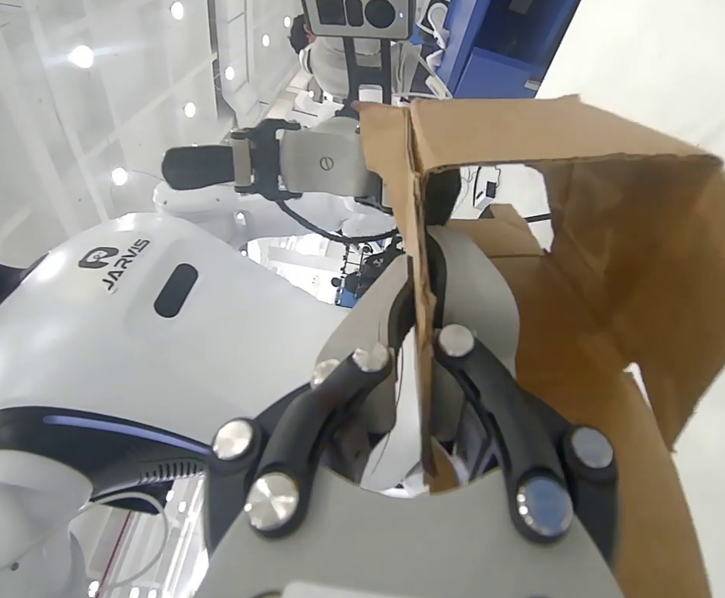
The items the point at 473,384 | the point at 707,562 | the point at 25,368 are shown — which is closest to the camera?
the point at 473,384

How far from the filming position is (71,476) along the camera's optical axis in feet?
1.159

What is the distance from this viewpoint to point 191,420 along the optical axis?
373 mm

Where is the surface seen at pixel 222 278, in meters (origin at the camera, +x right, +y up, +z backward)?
(-0.156, 0.024, -0.435)

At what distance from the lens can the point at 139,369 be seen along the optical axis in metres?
0.349

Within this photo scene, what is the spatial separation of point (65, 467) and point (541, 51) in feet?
4.245

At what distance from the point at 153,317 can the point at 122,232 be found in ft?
0.350

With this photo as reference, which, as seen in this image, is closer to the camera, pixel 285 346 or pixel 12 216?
pixel 285 346

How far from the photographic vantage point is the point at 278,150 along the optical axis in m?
0.216

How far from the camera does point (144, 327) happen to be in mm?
357

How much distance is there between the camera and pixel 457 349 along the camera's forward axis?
0.279 feet

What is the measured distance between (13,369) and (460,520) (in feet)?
1.364

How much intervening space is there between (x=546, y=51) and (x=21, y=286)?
1219 millimetres

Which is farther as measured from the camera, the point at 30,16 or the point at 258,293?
the point at 30,16

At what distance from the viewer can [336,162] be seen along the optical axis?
0.218m

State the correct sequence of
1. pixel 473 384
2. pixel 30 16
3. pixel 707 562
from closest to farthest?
1. pixel 473 384
2. pixel 707 562
3. pixel 30 16

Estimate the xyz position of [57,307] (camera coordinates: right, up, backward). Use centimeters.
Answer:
(-27.3, -0.8, -34.5)

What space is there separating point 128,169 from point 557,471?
5.216 metres

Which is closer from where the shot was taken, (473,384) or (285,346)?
(473,384)

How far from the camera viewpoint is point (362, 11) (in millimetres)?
197

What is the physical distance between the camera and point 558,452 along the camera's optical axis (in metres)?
0.070

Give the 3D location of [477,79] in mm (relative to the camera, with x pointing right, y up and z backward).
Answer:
(326, 612, -938)

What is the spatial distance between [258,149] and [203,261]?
0.834ft
